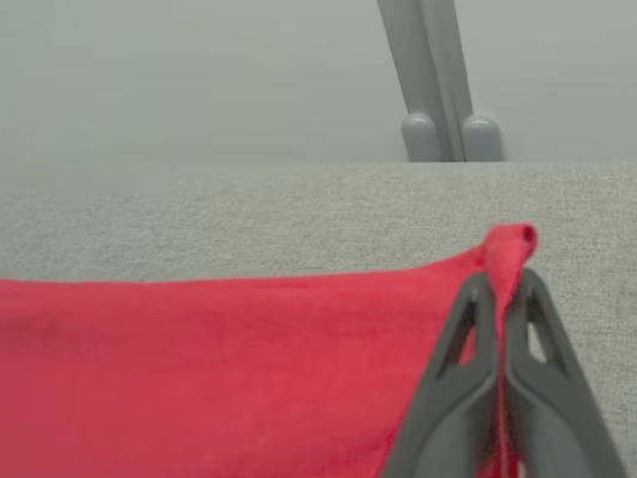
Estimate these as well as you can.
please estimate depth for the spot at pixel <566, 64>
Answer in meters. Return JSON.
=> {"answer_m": 0.515}
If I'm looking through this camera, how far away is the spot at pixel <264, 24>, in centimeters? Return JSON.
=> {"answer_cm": 64.6}
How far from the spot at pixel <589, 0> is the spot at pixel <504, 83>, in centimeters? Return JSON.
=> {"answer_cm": 11.3}
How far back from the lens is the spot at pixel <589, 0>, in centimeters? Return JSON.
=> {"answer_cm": 47.1}
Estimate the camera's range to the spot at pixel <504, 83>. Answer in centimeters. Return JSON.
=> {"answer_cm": 55.7}
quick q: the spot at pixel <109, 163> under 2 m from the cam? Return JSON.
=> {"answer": true}
